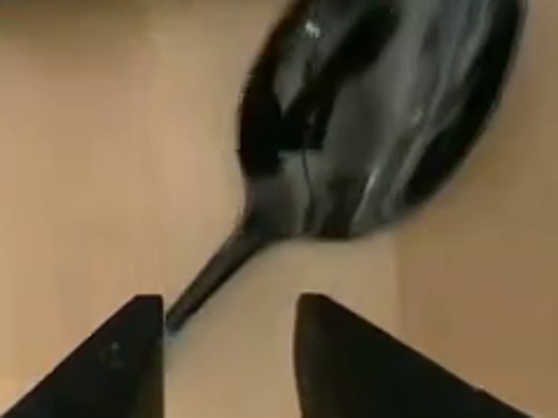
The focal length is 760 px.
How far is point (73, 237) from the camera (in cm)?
17.5
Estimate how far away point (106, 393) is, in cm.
7.4
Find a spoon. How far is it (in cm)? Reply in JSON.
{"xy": [386, 57], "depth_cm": 14.4}
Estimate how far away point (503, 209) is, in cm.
14.3
